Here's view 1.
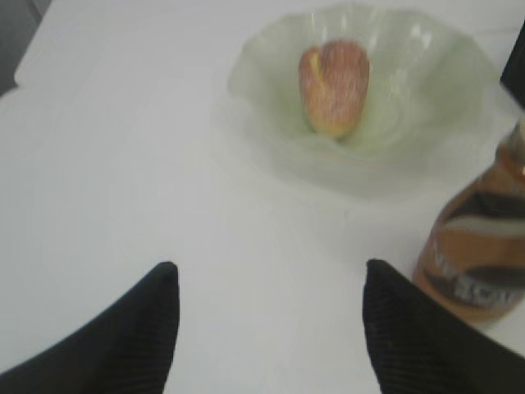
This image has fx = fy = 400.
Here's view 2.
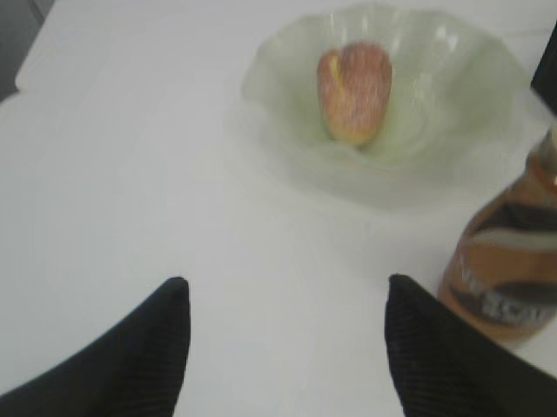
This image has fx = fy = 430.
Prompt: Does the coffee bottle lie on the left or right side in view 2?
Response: right

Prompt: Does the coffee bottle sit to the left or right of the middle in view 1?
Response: right

